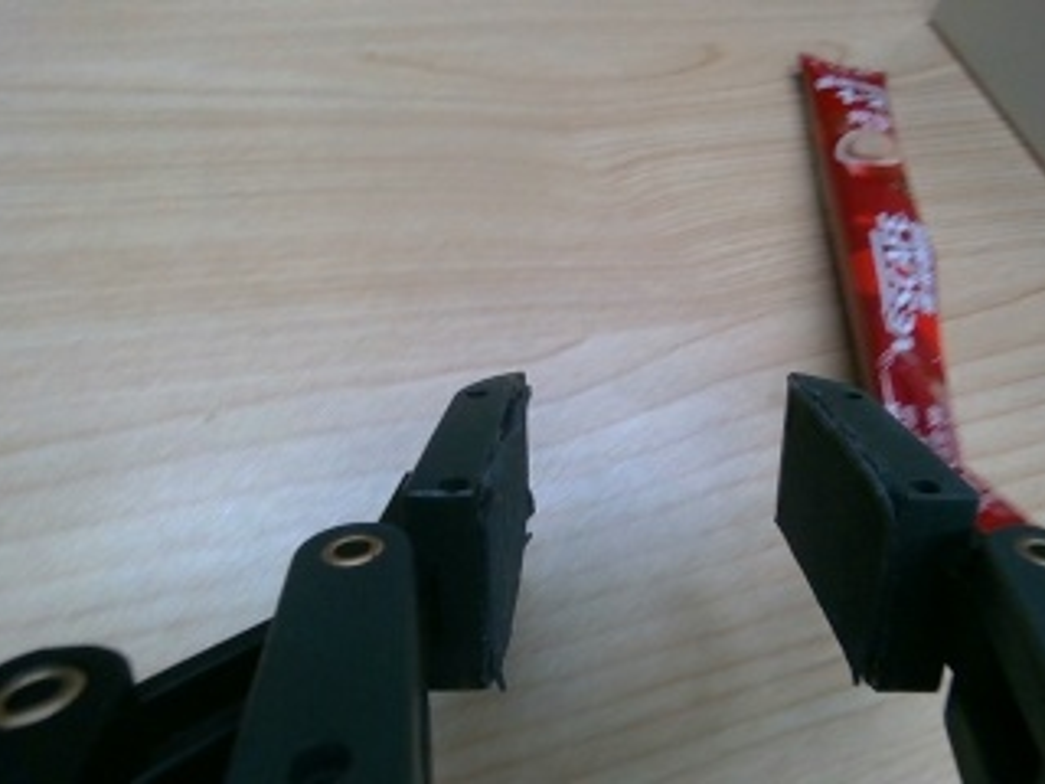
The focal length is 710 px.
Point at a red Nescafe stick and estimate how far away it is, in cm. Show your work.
Pixel: (883, 246)
Endpoints: (847, 310), (934, 282)
Size in the image = √((934 − 847)² + (310 − 282)²) = 91 px
Real size ≈ 1.9 cm
Distance = focal length × real size ÷ size in the image = 710 × 1.9 ÷ 91 = 14.8 cm
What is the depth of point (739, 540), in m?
0.13
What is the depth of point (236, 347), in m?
0.14
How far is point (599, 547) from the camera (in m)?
0.13
